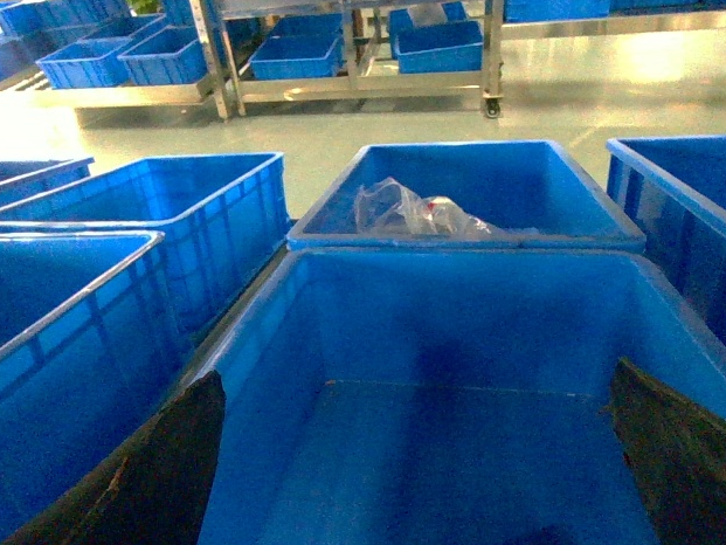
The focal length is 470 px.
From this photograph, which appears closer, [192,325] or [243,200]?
[192,325]

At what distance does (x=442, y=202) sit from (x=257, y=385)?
0.532 metres

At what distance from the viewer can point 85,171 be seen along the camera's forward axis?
3.299 feet

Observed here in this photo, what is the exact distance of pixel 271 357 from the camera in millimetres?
381

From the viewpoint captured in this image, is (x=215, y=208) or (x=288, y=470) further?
(x=215, y=208)

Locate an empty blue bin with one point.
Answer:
(456, 333)

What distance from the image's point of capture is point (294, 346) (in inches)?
16.91

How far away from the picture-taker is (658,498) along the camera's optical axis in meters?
0.083

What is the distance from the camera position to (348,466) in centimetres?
42.1

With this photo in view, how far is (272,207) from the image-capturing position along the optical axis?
878 millimetres

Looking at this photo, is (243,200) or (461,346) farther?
(243,200)

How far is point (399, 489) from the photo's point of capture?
1.293 feet

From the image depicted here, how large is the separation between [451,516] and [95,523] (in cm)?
36.0

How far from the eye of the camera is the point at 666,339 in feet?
1.056

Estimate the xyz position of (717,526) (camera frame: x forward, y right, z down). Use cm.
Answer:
(7.1, 5.5, 4.0)

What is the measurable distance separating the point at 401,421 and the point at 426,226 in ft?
0.930

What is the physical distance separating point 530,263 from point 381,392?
0.663ft

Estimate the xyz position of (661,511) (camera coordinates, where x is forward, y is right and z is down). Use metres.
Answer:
(0.083, 0.054, 0.043)
